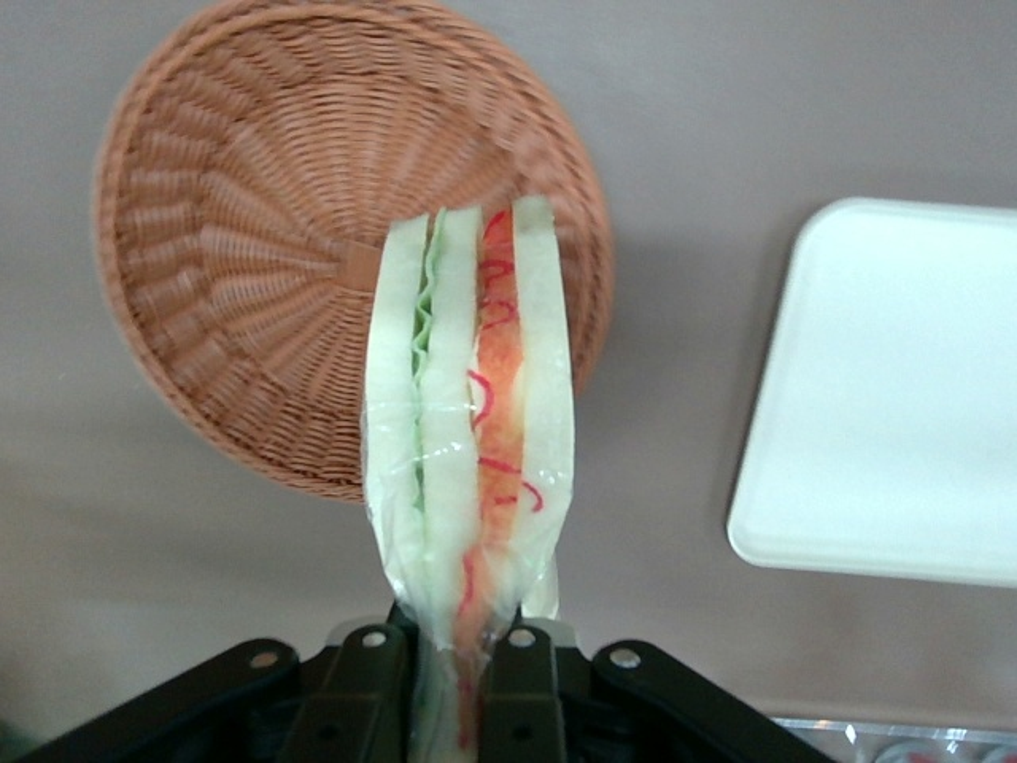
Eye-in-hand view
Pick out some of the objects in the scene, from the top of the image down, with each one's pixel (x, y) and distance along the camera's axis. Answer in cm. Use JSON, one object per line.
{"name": "round brown wicker basket", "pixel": [255, 172], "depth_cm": 36.8}
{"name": "white rectangular tray", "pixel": [882, 437], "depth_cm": 43.2}

